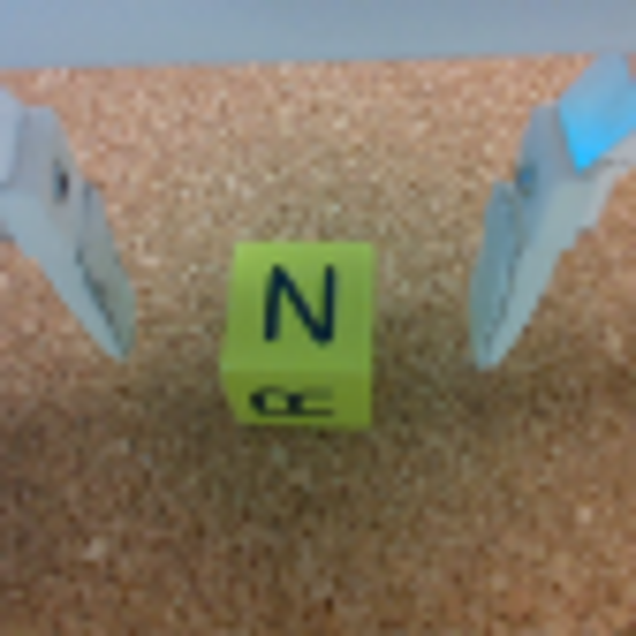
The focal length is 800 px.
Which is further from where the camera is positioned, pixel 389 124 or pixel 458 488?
pixel 389 124

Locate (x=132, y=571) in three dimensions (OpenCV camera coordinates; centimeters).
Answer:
(-4.5, 5.9, 18.8)

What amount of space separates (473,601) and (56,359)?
0.404 feet

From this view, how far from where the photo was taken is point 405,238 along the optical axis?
229mm

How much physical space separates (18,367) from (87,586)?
63 mm

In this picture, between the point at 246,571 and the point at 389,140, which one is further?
the point at 389,140

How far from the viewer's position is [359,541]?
189 mm

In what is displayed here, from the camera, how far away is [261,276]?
18.4cm

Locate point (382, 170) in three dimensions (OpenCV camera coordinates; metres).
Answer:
(0.017, -0.045, 0.241)

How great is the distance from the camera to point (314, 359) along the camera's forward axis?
17.4 cm

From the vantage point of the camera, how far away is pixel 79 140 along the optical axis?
0.252 m

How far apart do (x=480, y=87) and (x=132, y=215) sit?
0.383 ft

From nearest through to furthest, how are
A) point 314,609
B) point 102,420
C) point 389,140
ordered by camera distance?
point 314,609 < point 102,420 < point 389,140

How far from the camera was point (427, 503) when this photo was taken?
193 millimetres

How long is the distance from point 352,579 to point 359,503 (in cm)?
1.8

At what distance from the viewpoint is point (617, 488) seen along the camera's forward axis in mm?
193

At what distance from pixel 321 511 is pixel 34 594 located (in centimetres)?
6.9

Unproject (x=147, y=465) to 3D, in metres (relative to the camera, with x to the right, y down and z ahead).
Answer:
(-0.045, 0.037, 0.200)

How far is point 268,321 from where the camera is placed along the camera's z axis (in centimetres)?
17.8

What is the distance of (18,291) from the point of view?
0.744ft

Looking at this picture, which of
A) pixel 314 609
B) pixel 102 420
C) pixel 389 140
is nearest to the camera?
pixel 314 609

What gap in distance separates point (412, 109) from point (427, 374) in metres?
0.092

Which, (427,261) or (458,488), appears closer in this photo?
(458,488)
